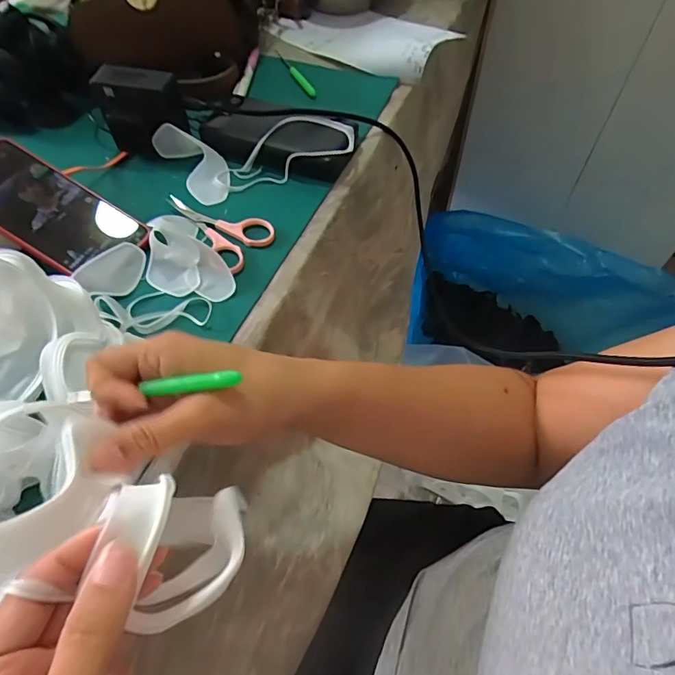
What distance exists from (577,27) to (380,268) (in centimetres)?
68.1

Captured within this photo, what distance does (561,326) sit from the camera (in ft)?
3.82

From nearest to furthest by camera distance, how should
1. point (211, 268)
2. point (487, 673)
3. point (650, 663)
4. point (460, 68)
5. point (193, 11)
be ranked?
point (650, 663), point (487, 673), point (211, 268), point (193, 11), point (460, 68)

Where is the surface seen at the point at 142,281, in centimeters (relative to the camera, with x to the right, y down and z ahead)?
(-17.2, -4.9, 41.7)

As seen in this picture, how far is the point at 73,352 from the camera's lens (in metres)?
0.34

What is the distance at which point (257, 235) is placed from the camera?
43.6cm

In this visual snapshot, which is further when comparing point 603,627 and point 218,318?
point 218,318

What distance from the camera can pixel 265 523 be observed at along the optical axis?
39.9 cm

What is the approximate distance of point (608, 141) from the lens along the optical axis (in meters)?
1.04

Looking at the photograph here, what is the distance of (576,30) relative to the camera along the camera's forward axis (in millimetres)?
871

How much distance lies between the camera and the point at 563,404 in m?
0.34

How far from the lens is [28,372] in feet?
1.17

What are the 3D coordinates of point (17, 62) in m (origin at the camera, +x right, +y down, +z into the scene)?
(-0.345, -0.296, 0.512)

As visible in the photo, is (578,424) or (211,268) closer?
(578,424)

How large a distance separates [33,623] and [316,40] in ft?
2.22

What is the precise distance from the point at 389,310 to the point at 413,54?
0.979ft

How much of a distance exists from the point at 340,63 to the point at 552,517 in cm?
56.0

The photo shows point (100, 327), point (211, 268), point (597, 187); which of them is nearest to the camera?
point (100, 327)

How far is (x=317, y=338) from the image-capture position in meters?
0.45

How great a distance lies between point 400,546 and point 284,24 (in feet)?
2.16

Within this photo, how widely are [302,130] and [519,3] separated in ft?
1.78

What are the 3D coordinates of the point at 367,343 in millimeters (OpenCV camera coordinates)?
(36, 7, 566)
